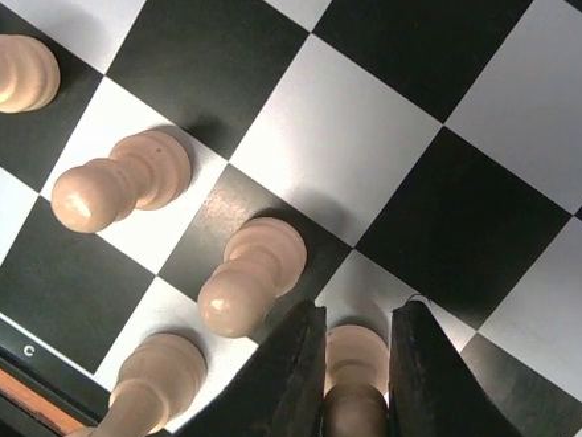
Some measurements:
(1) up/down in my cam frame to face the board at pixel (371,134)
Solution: up
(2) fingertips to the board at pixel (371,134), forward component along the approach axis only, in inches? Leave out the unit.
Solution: 0.9
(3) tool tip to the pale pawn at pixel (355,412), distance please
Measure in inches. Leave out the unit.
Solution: 0.6
